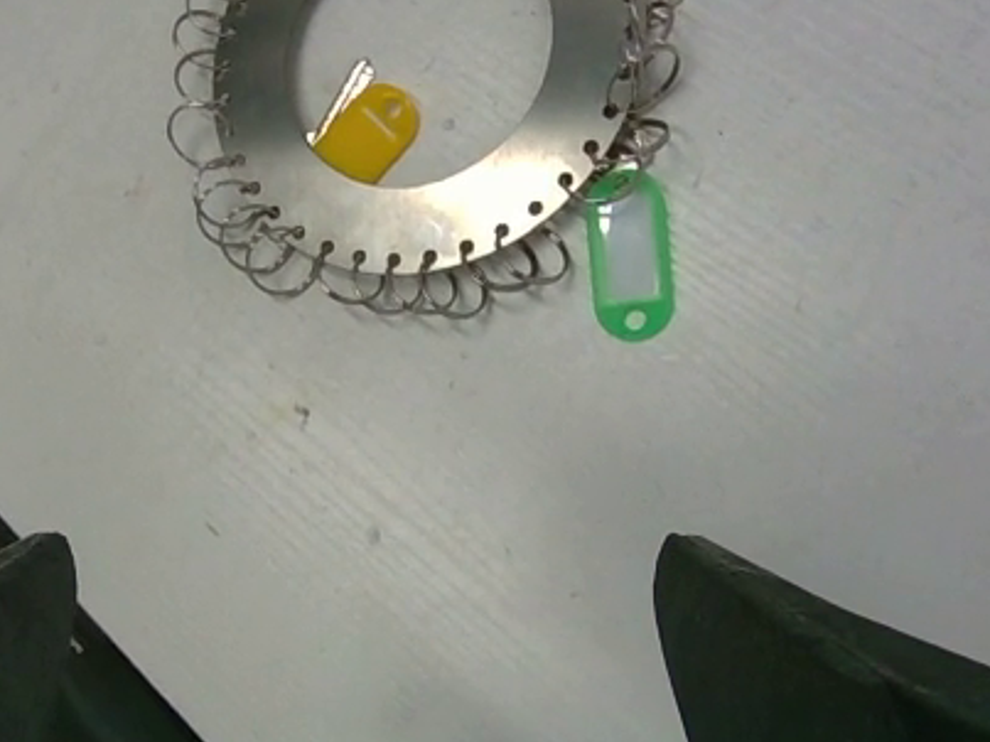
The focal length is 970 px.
If the fingers spread to 1 cm, is the green tag too wide for them? Reply YES or NO.
YES
Horizontally in the image, is the yellow key on the left or the right of the green tag?
left
Which way does the green tag have to go in the picture to reach the yellow key? Up or down?
up
